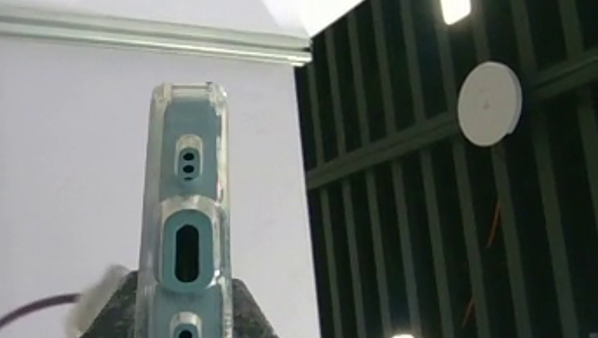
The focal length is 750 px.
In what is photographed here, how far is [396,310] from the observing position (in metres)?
2.694

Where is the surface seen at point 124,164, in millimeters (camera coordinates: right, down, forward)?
(-224, -6, 942)

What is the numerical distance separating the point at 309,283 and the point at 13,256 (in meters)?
0.413

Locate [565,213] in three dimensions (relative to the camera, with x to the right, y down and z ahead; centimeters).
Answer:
(69.4, 12.0, 210.4)

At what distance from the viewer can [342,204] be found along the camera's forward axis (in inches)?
117.11

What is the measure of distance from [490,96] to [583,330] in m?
0.674

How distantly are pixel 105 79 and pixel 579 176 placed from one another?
1.554 m

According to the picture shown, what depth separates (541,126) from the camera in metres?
2.151

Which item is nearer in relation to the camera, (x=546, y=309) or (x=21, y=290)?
(x=21, y=290)

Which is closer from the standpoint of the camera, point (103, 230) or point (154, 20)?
point (103, 230)

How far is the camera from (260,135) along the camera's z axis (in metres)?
1.065

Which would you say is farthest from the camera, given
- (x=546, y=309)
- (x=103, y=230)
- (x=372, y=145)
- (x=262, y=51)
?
(x=372, y=145)

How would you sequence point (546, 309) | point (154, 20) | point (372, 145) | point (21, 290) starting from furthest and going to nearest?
point (372, 145), point (546, 309), point (154, 20), point (21, 290)

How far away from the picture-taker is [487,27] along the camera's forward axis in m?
2.355

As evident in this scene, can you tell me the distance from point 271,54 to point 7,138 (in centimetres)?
39.8

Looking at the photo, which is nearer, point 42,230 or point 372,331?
point 42,230

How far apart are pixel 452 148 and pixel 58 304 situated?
5.933ft

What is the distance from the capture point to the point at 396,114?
2.699 m

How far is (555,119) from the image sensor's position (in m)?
2.165

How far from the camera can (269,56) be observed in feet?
3.577

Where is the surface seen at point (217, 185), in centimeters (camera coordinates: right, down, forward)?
(-1.1, 0.2, 9.9)

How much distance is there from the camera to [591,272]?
2.099 metres

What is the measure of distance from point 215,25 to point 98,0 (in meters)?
0.176
